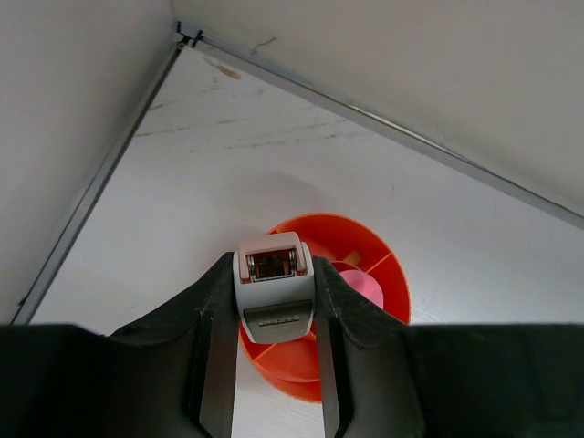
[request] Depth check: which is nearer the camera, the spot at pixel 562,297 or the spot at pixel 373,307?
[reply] Looking at the spot at pixel 562,297 and the spot at pixel 373,307, what sits nearer the lens is the spot at pixel 373,307.
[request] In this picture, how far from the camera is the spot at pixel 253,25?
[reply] Judging by eye, the spot at pixel 253,25 is 41.0 cm from the camera.
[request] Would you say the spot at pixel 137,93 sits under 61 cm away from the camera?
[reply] Yes.
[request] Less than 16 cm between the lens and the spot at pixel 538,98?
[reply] No.
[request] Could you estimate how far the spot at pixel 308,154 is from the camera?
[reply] The distance between the lens and the spot at pixel 308,154 is 42.0 cm.
